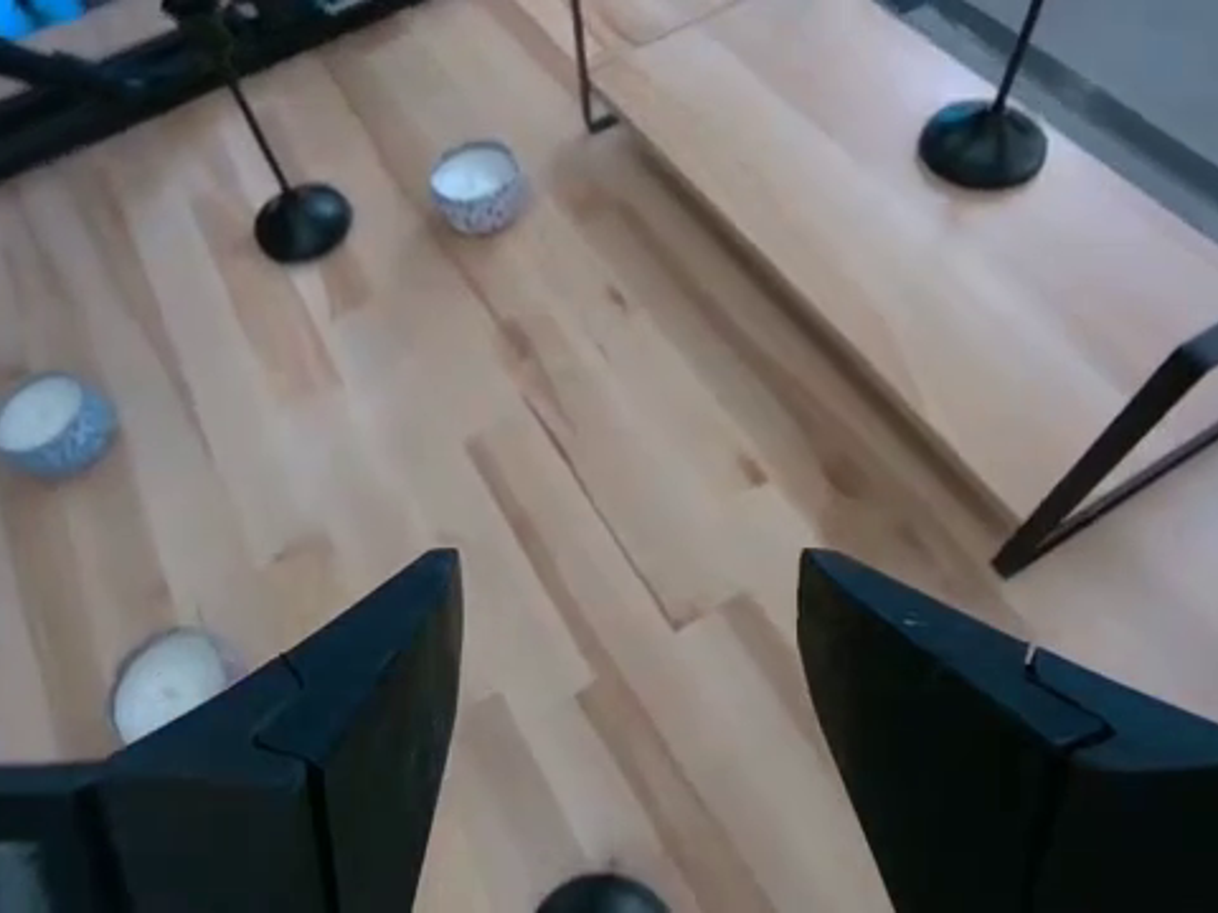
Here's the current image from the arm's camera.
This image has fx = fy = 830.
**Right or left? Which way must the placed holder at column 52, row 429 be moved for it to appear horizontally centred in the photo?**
right

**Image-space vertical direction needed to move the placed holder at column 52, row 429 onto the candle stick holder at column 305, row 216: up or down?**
up

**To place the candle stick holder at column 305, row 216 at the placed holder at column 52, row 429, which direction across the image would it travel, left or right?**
left

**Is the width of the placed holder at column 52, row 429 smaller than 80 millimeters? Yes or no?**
yes

